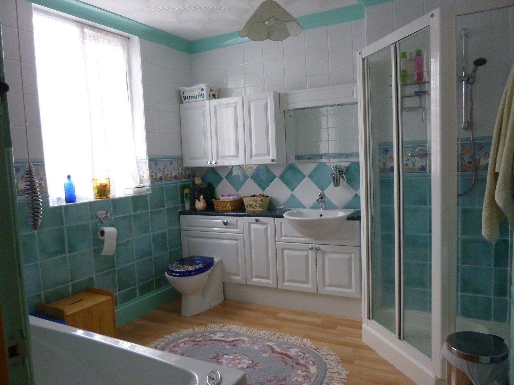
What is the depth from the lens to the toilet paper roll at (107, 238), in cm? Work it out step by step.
Opposite edges: (107, 226), (107, 255)
True size parallel to the image plane ≈ 21.3 cm
Size in pixels = 255 − 226 = 29 px
Focal length ≈ 370 px
Depth = focal length × true size ÷ size in pixels = 370 × 21.3 ÷ 29 = 271.8 cm
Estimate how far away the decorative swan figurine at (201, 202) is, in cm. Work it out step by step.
Opposite edges: (201, 195), (201, 210)
True size parallel to the image plane ≈ 14.9 cm
Size in pixels = 210 − 195 = 15 px
Depth = focal length × true size ÷ size in pixels = 370 × 14.9 ÷ 15 = 367.5 cm
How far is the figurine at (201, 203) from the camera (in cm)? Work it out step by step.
Opposite edges: (201, 195), (201, 210)
True size parallel to the image plane ≈ 14.9 cm
Size in pixels = 210 − 195 = 15 px
Depth = focal length × true size ÷ size in pixels = 370 × 14.9 ÷ 15 = 367.5 cm
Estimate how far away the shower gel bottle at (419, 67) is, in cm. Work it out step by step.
Opposite edges: (419, 49), (419, 82)
True size parallel to the image plane ≈ 22.3 cm
Size in pixels = 82 − 49 = 33 px
Depth = focal length × true size ÷ size in pixels = 370 × 22.3 ÷ 33 = 250.0 cm
